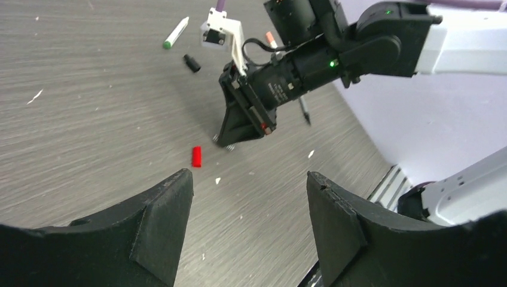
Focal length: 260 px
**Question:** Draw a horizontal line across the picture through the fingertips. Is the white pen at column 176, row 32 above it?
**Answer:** Yes

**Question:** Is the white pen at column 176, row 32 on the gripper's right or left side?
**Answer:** Left

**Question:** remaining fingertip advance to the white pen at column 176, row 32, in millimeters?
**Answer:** 367 mm

